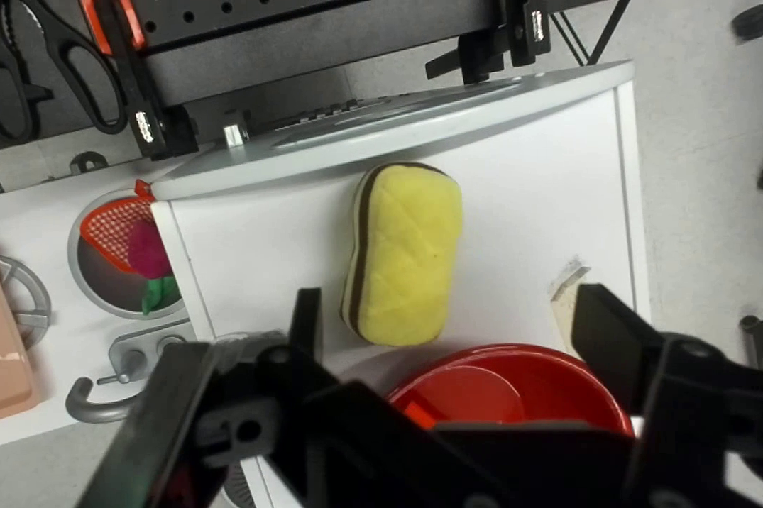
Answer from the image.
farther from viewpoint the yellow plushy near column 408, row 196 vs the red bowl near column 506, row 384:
red bowl
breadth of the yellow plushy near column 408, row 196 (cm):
4.7
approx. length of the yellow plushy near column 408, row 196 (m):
0.087
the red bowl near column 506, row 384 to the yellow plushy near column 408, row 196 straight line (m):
0.140
